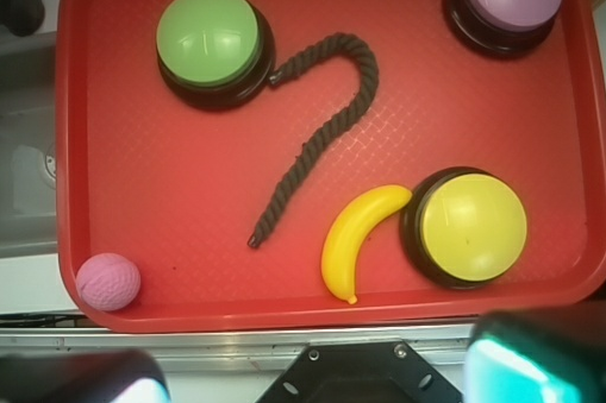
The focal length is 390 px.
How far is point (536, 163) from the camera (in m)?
0.295
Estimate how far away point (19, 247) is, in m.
0.281
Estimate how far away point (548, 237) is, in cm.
29.2
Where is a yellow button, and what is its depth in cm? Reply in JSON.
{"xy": [470, 226], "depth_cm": 25.4}
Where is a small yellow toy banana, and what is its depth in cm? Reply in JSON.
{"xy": [356, 241], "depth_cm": 26.9}
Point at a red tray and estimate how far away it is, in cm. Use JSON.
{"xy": [139, 168], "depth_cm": 28.5}
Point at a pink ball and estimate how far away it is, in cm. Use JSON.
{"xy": [107, 281], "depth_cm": 25.0}
